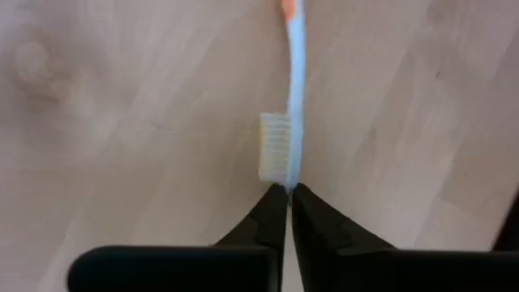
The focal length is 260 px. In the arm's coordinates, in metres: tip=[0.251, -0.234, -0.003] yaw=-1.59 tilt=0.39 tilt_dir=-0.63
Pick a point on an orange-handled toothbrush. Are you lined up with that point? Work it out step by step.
Orange-handled toothbrush: pixel (293, 96)
Spot straight below the gripper: (284, 193)
Error right in the image: about 0.003 m
Error up in the image: about 0.041 m
Image right, in the arm's axes = (cos(yaw), sin(yaw)) = (cos(-1.59), sin(-1.59)) = (-0.019, -1.000)
Image up, in the arm's axes = (-sin(yaw), cos(yaw)) = (1.000, -0.019)
Move = error right * image right + error up * image up = 0.003 * (-0.019, -1.000) + 0.041 * (1.000, -0.019) = (0.041, -0.004) m
New position = tip + move = (0.251, -0.234) + (0.041, -0.004) = (0.292, -0.238) m
Distance to move = sqrt(0.041^2 + (-0.004)^2) = 0.041 m
Lined up (within 0.02 m)? 0.041 >= 0.02, so no
